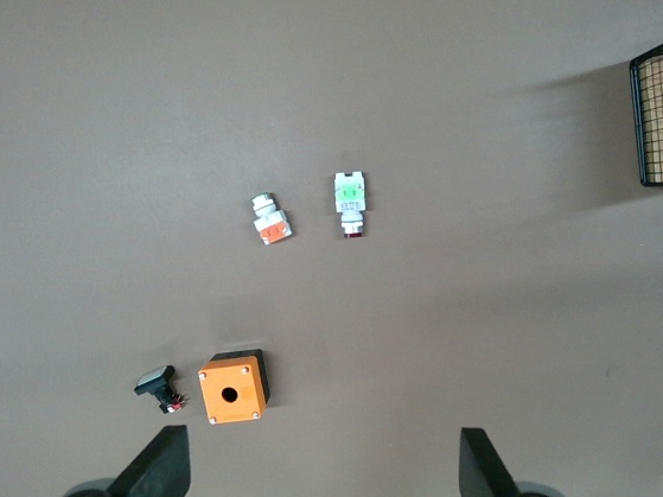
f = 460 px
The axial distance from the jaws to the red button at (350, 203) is 425 millimeters.
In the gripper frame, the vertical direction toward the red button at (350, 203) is up.
